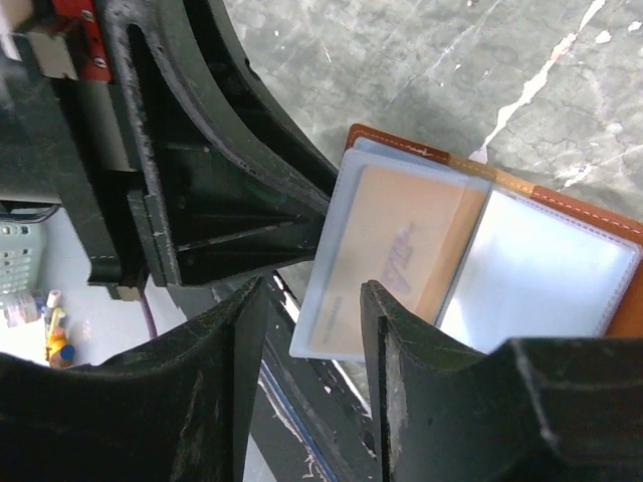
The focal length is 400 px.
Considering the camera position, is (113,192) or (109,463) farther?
(113,192)

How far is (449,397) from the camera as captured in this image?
0.05 m

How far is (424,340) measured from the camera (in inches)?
3.39

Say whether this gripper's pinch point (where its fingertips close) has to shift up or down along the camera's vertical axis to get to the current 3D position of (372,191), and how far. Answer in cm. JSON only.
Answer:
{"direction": "up", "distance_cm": 3.4}

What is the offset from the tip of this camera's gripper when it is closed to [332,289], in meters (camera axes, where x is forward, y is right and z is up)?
(0.011, 0.004, -0.004)

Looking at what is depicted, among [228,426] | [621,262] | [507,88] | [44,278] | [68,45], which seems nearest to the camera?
[68,45]

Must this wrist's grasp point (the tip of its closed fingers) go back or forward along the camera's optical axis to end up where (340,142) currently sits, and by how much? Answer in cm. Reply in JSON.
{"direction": "forward", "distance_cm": 6.8}

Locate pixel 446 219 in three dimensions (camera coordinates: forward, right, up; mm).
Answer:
(161, 48, 8)

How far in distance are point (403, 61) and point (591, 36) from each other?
0.08 meters

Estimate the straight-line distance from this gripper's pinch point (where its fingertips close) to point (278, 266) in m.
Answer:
0.02

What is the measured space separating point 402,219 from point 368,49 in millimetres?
99

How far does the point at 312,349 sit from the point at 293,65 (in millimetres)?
165

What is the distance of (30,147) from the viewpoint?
10.6 cm

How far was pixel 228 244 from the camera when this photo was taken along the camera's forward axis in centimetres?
15.7

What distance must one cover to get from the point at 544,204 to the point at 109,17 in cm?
13.7

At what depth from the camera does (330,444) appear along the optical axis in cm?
24.5

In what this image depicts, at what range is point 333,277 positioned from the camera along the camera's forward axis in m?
0.16

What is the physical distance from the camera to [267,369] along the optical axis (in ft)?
0.91

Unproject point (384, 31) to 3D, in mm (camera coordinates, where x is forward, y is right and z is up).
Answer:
(192, 27, 101)

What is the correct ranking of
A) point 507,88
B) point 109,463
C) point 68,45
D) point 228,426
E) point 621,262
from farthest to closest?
point 507,88, point 621,262, point 228,426, point 68,45, point 109,463

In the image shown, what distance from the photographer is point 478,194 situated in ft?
0.52

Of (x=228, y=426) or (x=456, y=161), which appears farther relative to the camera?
(x=456, y=161)

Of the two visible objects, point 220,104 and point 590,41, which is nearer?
point 220,104

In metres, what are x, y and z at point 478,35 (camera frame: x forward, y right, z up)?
(0.162, 0.062, 0.084)

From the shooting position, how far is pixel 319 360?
24.4 cm

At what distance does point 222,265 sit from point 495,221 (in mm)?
109

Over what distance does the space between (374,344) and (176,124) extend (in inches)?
3.52
